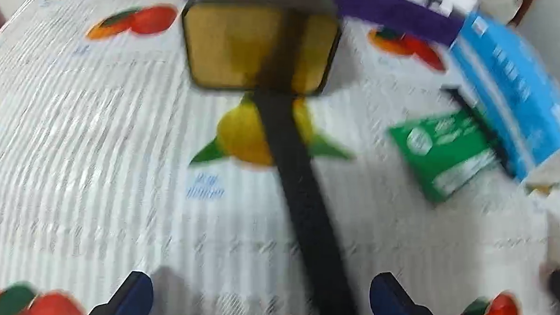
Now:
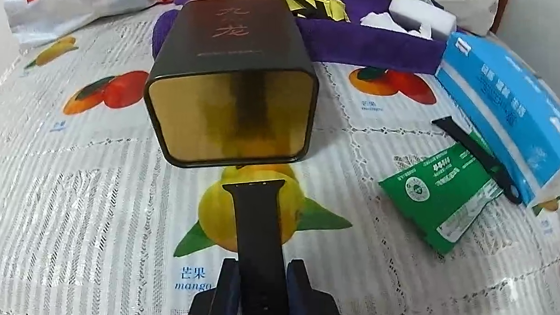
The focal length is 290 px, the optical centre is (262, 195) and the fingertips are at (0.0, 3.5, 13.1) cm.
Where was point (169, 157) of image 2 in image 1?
[194, 79]
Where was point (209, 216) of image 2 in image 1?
[227, 133]
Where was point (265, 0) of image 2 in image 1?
out of view
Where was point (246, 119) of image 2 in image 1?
[269, 54]
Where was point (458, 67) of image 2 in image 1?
[472, 44]
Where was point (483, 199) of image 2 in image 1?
[479, 164]
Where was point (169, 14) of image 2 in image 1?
out of view
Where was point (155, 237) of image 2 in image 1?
[174, 147]
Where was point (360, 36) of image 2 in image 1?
[383, 1]
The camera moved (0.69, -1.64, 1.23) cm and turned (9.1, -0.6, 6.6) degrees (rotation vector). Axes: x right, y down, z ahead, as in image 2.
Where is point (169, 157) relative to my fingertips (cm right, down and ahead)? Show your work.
Same point in image 1: (194, 79)
Lens distortion: too large to triangulate
Depth by eye ≈ 15.4 cm
Right of the camera ≈ -5.1 cm
Down from the camera ≈ -2.1 cm
Offset = (right, down, depth) - fingertips = (-5.1, -2.1, 15.4) - (0.0, 3.5, 13.1) = (-5.1, -5.6, 2.3) cm
Between the fingers? no
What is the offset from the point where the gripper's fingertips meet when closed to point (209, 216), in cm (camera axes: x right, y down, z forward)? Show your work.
Same point in image 1: (227, 133)
Lens distortion: too large to triangulate
Depth by eye ≈ 14.4 cm
Right of the camera = (x - centre x) · depth / focal length = (209 - 262) · 14.4 / 290 = -2.6 cm
Down from the camera = (y - centre y) · depth / focal length = (216 - 195) · 14.4 / 290 = 1.0 cm
Offset = (right, down, depth) - fingertips = (-2.6, 1.0, 14.4) - (0.0, 3.5, 13.1) = (-2.6, -2.5, 1.3) cm
Between the fingers? no
